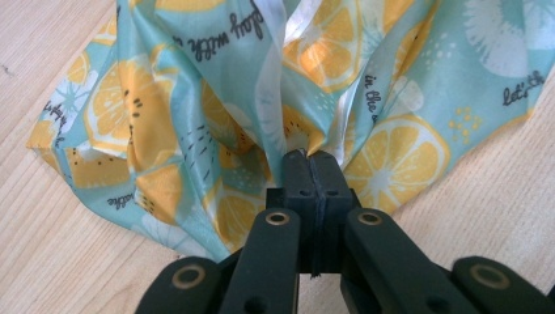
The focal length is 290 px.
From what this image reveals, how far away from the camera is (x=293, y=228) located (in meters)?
0.068

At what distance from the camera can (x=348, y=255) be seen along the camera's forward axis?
2.95 inches

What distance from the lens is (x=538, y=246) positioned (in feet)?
0.330

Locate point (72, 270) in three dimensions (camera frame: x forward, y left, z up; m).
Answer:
(0.141, 0.103, -0.057)

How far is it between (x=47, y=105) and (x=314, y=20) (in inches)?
5.71

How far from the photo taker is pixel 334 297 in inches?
4.39

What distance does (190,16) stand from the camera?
0.068 m

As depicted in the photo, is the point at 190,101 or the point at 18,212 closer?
the point at 190,101

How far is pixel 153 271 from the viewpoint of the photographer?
0.131 m

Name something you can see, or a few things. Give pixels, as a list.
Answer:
- fabric (288, 139)

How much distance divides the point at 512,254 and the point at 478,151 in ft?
0.129

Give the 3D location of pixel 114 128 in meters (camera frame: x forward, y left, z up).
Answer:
(0.127, 0.073, 0.013)

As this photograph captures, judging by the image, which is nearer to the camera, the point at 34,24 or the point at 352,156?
the point at 352,156

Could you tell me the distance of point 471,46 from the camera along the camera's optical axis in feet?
0.375

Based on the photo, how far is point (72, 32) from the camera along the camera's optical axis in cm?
18.2

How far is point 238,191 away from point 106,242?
0.087 m

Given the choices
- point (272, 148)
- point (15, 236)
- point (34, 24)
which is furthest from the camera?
point (34, 24)

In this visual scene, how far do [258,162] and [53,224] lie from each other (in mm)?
124
